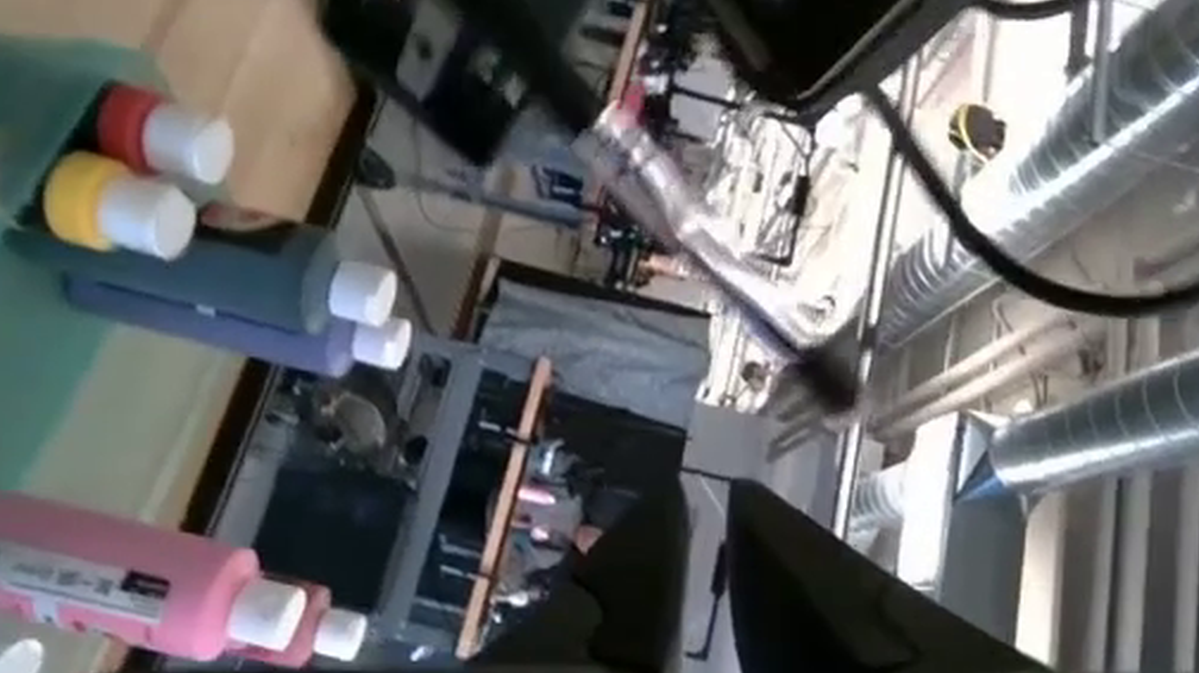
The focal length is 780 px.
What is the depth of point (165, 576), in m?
0.32
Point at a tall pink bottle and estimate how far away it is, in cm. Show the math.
Pixel: (86, 571)
Endpoints: (78, 629), (106, 516)
Apparent span = sqrt((106 - 78)^2 + (629 - 516)^2) = 116 px
Physical span ≈ 4.6 cm
Distance from the camera = focal length * physical span / apparent span = 780 * 4.6 / 116 = 30.9 cm
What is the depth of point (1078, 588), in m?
2.87
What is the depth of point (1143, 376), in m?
2.24
